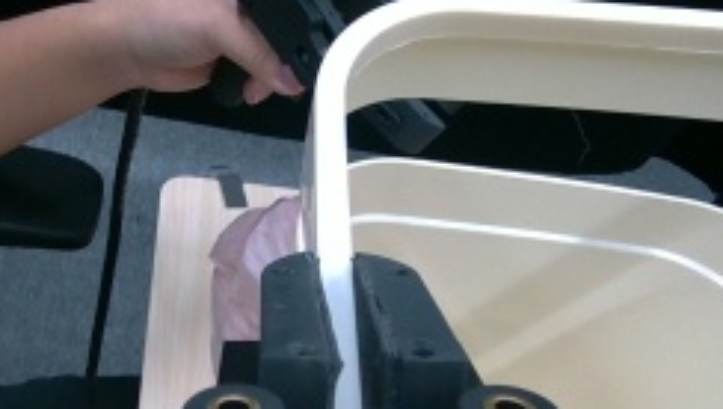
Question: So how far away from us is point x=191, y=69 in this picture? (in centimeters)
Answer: About 34.8 centimeters

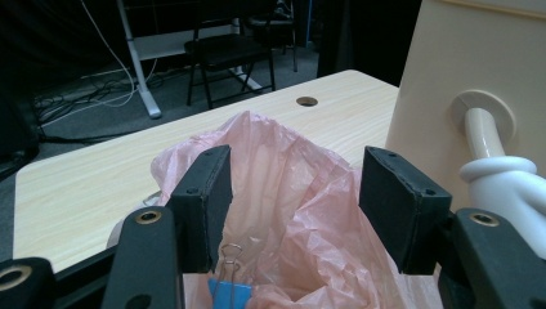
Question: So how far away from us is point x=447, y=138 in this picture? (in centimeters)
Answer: About 18.2 centimeters

